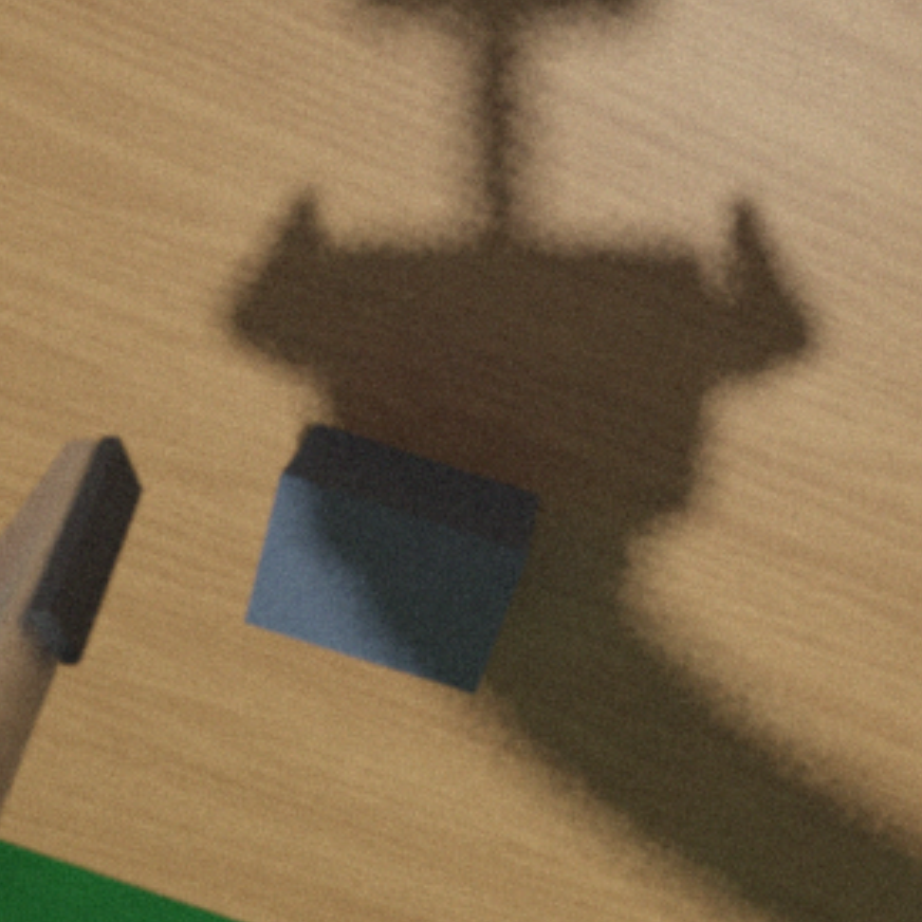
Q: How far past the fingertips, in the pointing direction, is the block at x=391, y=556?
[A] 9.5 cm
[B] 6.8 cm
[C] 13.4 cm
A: B
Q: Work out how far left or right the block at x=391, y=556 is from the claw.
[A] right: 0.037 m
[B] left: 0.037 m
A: B
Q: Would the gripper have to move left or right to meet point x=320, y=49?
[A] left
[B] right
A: A
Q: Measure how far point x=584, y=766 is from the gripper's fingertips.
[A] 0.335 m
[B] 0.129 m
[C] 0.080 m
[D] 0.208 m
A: D
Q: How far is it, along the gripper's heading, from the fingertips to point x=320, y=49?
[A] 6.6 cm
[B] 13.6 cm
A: B
